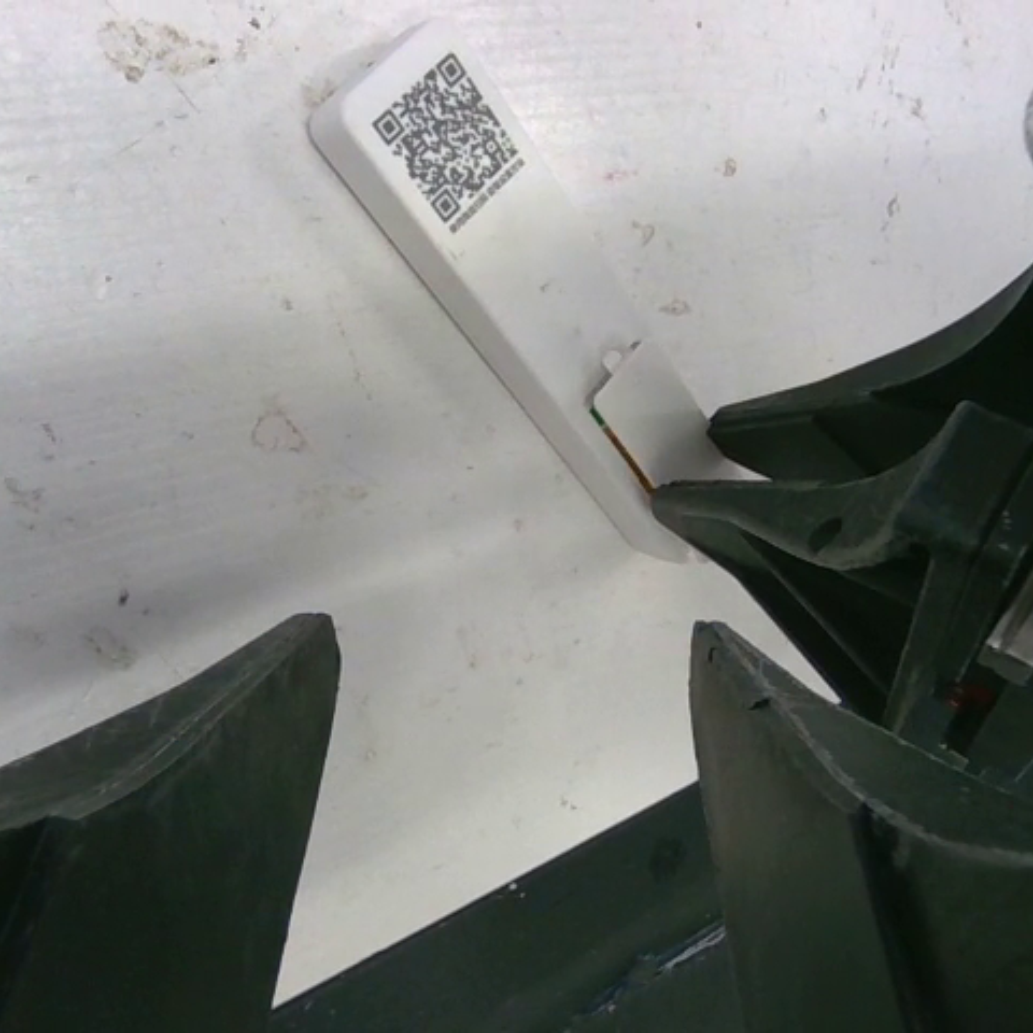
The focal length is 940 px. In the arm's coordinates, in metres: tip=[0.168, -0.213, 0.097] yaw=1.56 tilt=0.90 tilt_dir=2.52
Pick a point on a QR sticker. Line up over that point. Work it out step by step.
QR sticker: pixel (450, 140)
Where the gripper would land: (305, 539)
Gap right in the picture ~ 0.027 m
Gap up in the picture ~ 0.089 m
Picture right, in the arm's axes = (cos(yaw), sin(yaw)) = (cos(1.56), sin(1.56)) = (0.011, 1.000)
Picture up, in the arm's axes = (-sin(yaw), cos(yaw)) = (-1.000, 0.011)
Move = gap right * picture right + gap up * picture up = 0.027 * (0.011, 1.000) + 0.089 * (-1.000, 0.011) = (-0.089, 0.028) m
Goal = tip + move = (0.168, -0.213) + (-0.089, 0.028) = (0.079, -0.185) m
Distance to move = sqrt((-0.089)**2 + 0.028**2) = 0.093 m
Lined up already (within 0.02 m)? 0.093 >= 0.02, so no
